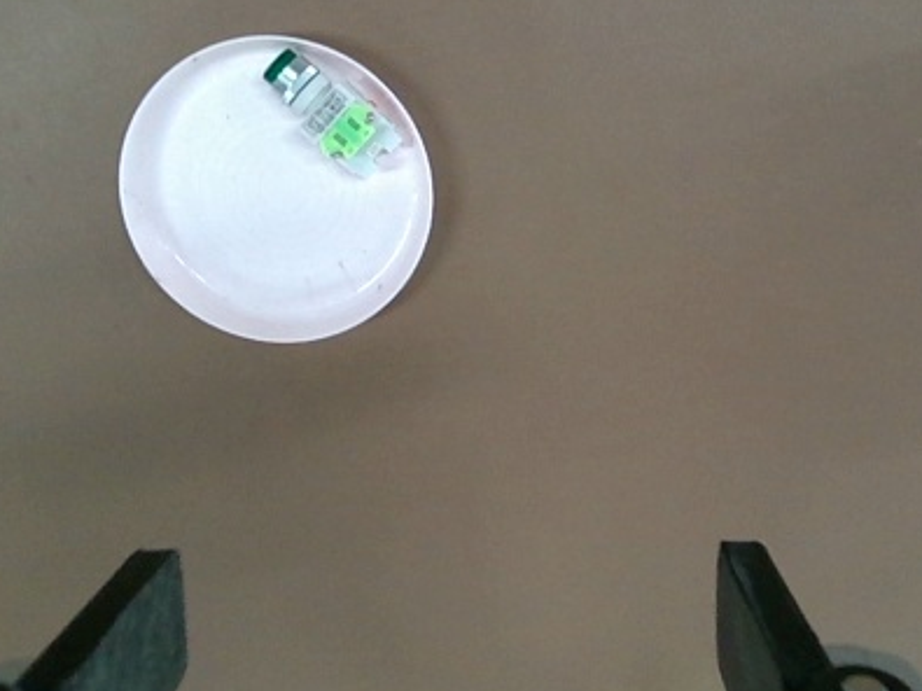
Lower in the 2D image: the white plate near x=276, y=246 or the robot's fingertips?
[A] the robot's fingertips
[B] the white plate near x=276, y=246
A
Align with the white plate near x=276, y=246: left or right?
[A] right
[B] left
B
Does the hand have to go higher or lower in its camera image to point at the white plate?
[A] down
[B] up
B
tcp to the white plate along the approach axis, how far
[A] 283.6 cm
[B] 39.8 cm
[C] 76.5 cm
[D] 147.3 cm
B
